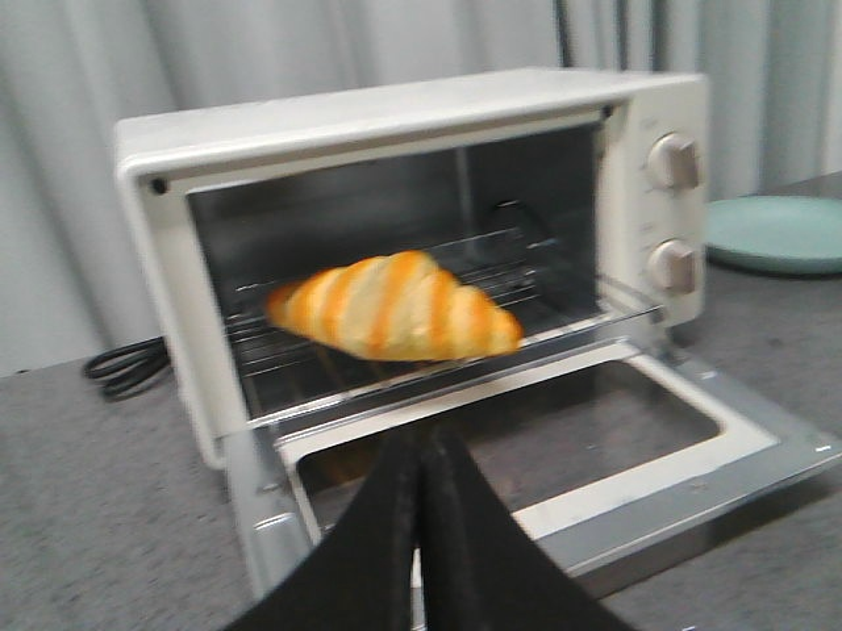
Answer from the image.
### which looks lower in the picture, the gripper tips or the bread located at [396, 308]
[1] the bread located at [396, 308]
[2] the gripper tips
[2] the gripper tips

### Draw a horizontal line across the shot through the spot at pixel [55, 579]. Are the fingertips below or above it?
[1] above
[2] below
[1] above

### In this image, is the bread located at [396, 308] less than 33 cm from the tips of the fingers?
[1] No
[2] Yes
[2] Yes

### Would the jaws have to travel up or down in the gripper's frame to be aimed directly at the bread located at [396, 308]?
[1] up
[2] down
[2] down

